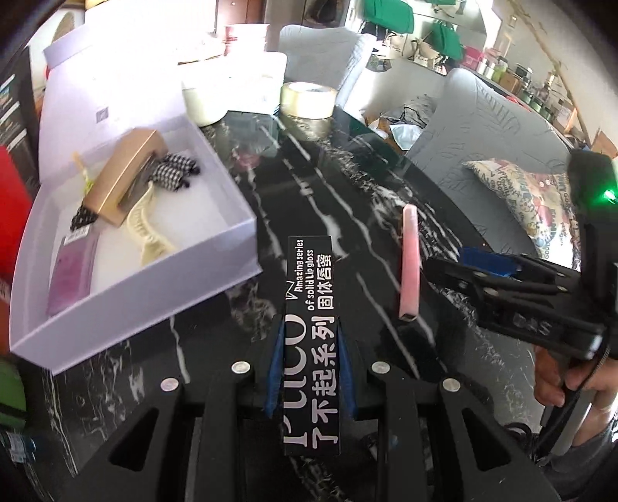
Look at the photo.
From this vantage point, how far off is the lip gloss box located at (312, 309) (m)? about 0.115 m
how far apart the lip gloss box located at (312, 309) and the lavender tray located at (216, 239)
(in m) about 0.066 m
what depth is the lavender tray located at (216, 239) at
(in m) about 0.128 m
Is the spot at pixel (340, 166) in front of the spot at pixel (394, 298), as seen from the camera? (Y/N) N
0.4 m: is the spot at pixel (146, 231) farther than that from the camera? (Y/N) N
